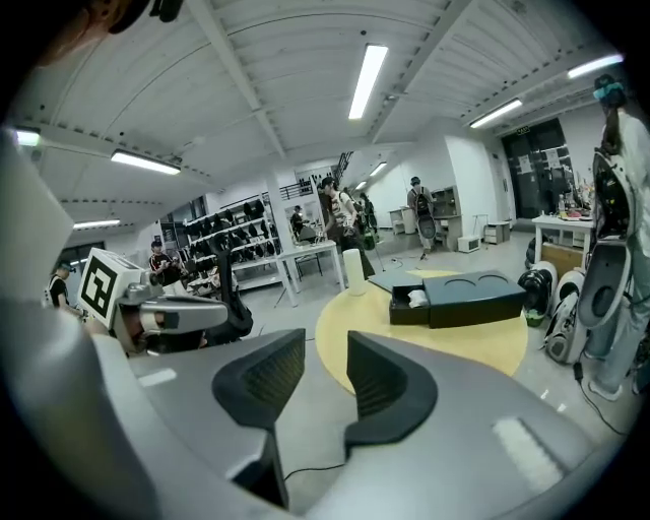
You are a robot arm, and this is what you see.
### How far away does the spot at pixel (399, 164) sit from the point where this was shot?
Approximately 4.05 metres

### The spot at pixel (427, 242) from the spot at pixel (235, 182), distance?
Approximately 4.57 metres

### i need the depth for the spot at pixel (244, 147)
Approximately 2.45 metres

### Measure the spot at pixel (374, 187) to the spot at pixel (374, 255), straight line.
Approximately 3.44 metres

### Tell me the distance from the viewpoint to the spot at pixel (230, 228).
Approximately 2.81 metres

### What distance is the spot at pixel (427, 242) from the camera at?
Approximately 2.89 metres

